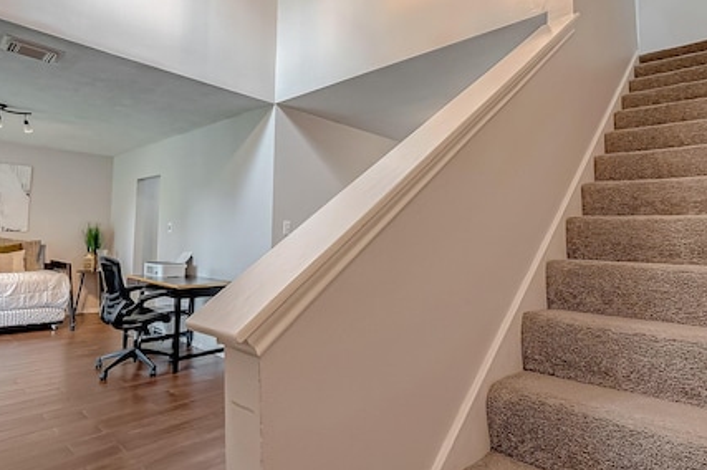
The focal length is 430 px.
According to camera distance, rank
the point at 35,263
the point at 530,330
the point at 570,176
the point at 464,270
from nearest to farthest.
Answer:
the point at 464,270 → the point at 530,330 → the point at 570,176 → the point at 35,263

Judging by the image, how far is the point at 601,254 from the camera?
5.79 ft

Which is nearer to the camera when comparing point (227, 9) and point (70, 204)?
point (227, 9)

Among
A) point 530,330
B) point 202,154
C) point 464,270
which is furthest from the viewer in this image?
point 202,154

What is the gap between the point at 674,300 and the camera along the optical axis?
1.43 metres

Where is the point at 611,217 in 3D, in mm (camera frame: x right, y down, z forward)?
(1043, -79, 1814)

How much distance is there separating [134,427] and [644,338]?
2537 mm

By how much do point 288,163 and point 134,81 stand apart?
1.41m

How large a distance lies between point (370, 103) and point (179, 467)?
9.82 ft

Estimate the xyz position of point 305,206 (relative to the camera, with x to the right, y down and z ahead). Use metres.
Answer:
(-0.47, -0.29, 4.03)

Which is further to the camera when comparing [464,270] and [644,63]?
[644,63]

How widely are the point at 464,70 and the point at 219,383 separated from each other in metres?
2.93

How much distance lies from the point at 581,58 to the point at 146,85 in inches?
118

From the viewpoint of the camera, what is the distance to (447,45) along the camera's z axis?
8.64 ft

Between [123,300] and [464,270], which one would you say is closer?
[464,270]

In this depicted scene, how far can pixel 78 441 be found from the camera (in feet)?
7.48

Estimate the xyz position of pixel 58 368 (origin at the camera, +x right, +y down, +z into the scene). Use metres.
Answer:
(-2.48, 1.11, 3.49)

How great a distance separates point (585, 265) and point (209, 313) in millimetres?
1391

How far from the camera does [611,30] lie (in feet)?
8.74

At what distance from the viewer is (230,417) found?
2.48 ft

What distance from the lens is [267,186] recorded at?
12.3ft

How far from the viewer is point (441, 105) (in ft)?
12.0

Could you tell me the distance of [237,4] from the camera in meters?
3.38
